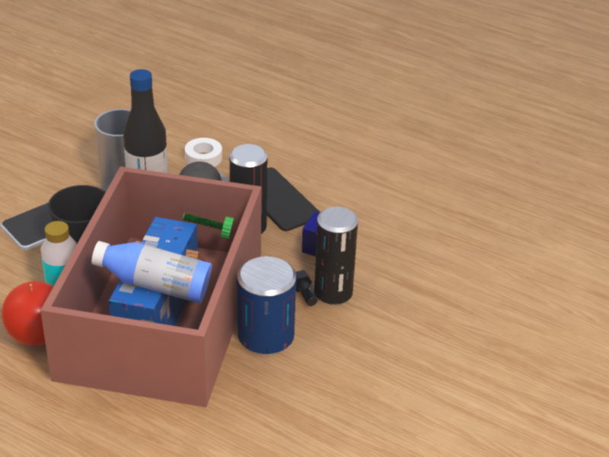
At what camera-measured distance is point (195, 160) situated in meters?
1.82

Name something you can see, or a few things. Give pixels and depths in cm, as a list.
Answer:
- bolt [305,288]: 159.1 cm

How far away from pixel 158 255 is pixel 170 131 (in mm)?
505

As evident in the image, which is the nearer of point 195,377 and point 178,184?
point 195,377

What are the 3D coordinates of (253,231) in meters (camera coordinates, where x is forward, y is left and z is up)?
(1.586, 0.069, -0.004)

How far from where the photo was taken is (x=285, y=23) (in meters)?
2.20

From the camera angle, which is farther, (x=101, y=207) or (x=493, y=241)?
(x=493, y=241)

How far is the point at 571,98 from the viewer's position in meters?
2.02

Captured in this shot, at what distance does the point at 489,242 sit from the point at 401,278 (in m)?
0.16

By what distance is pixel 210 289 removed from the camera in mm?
1610

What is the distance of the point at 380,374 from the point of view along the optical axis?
1497 mm

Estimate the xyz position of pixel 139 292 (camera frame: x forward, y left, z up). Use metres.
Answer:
(1.461, 0.204, -0.080)

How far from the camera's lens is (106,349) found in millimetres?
1416

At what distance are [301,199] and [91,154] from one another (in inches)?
13.81

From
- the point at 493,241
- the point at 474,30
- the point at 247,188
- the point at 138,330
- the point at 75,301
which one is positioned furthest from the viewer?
the point at 474,30

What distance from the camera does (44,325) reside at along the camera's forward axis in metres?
1.41

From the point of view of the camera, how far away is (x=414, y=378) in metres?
1.49

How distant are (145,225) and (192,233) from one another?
0.14 meters
